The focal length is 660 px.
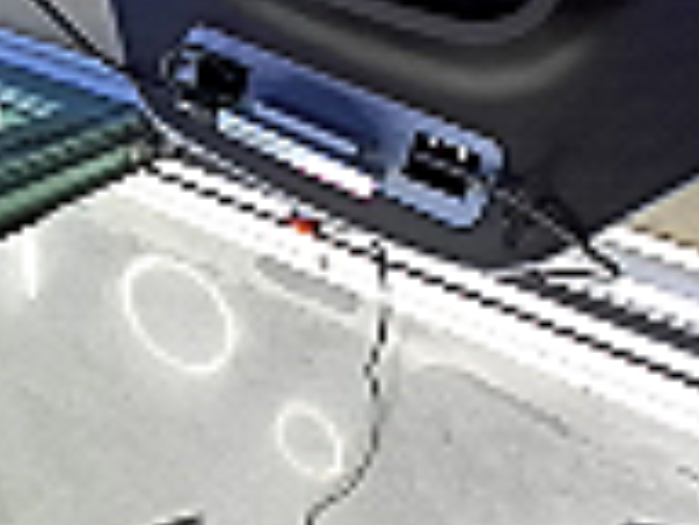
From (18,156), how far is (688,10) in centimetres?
69.9

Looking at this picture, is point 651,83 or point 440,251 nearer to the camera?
point 651,83

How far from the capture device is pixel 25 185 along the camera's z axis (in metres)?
0.762

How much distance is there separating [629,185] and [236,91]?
0.246m

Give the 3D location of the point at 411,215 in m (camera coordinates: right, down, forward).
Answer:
(0.038, -0.030, 0.410)

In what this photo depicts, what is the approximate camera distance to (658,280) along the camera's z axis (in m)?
0.607

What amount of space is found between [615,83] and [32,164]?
0.663 m

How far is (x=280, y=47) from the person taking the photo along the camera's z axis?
1.351 ft

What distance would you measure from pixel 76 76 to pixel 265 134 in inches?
26.98

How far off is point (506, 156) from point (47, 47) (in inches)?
34.59

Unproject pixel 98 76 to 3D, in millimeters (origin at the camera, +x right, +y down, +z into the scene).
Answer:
(-369, -273, 943)

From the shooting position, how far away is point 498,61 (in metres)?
0.353

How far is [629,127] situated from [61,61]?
2.919 feet

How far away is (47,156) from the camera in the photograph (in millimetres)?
774

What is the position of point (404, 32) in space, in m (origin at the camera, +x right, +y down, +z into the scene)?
(0.030, -0.129, 0.366)

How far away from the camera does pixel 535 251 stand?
38.0 centimetres

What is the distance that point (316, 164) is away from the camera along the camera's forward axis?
398 millimetres

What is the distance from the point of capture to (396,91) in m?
0.387

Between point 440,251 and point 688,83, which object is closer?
point 688,83

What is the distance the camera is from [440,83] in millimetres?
371
